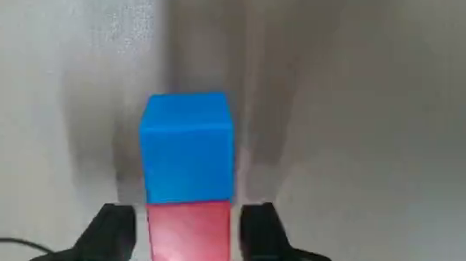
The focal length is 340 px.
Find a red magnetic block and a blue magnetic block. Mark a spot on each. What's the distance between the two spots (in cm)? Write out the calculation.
Red magnetic block: pixel (188, 232), depth ≈ 13.5 cm
Blue magnetic block: pixel (187, 147), depth ≈ 12.3 cm
Offset across the image ≈ 3.6 cm
Depth offset = 13.5 - 12.3 = 1.2 cm
Total distance = √(offset across the image² + depth offset²) = √(3.6² + 1.2²) = 3.8 cm
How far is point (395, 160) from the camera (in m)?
0.17
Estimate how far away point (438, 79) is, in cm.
15.7
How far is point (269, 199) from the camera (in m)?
0.18
